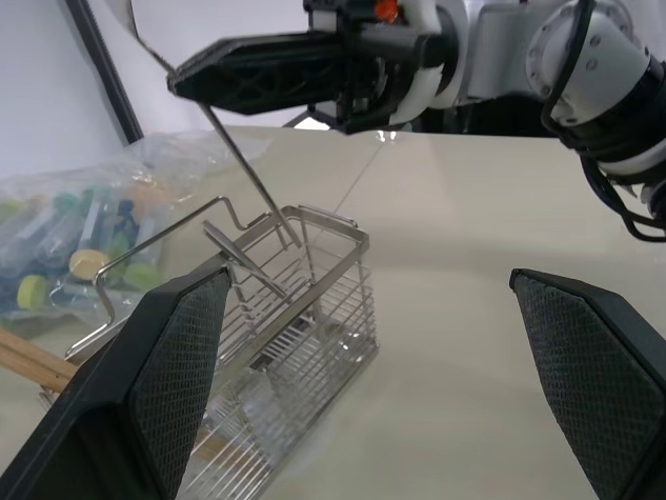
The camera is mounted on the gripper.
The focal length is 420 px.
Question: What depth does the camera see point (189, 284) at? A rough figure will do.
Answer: roughly 8 cm

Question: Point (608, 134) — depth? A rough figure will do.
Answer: roughly 24 cm

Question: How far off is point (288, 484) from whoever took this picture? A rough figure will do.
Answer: roughly 29 cm

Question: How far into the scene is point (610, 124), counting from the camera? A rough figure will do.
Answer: roughly 23 cm

